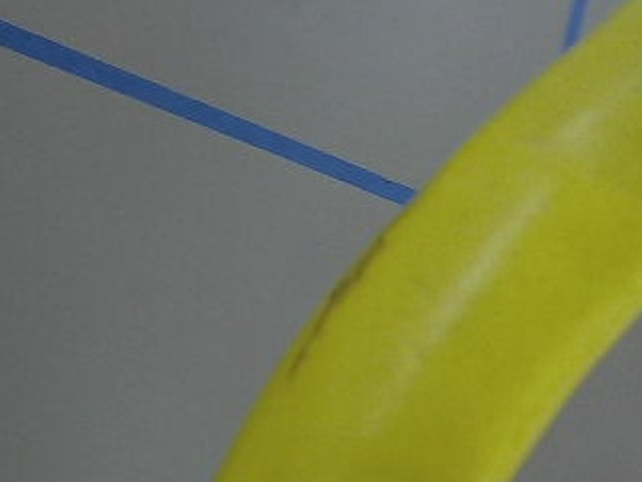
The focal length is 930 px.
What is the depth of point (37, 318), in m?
0.40
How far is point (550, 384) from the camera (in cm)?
12.9
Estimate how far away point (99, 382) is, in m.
0.41
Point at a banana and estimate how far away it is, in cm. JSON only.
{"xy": [374, 458], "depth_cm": 12.6}
